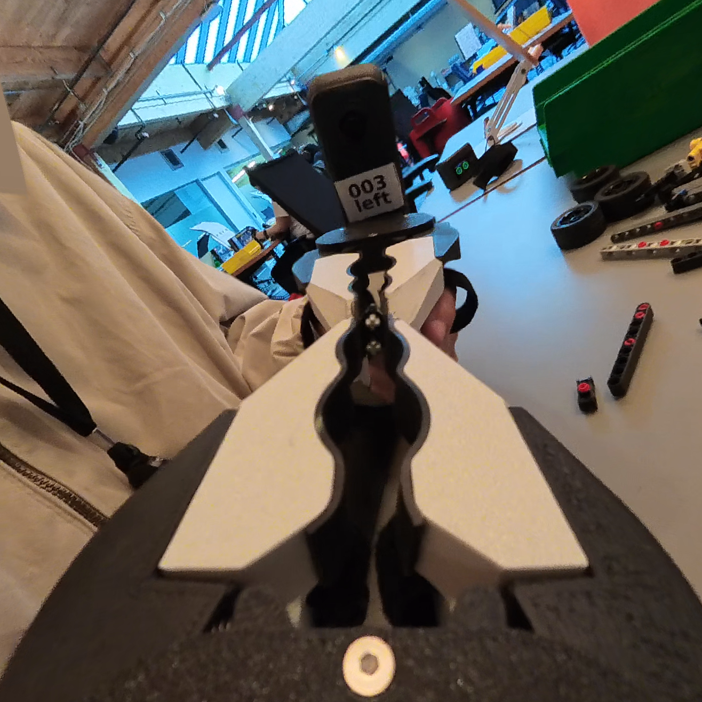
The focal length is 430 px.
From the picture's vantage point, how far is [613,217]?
0.368 meters

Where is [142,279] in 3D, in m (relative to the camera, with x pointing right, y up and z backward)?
(-0.174, 0.059, -0.377)

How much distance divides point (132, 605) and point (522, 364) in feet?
0.922

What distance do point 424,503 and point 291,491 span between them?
0.92 inches

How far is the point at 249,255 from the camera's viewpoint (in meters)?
3.679

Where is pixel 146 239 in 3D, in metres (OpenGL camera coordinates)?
(-0.184, 0.100, -0.409)

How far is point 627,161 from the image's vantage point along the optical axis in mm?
448

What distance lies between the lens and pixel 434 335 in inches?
8.62

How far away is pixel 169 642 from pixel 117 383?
0.958 ft

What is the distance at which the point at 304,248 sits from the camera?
11.904ft

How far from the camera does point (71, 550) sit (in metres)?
0.240

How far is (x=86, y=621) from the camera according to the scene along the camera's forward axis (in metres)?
0.059

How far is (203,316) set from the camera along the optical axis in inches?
16.13

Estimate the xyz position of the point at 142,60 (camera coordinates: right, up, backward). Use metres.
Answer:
(-2.229, 3.128, -4.948)

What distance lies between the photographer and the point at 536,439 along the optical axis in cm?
8.4

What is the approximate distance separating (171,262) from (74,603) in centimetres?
40.0

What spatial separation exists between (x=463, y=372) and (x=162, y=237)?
390 millimetres
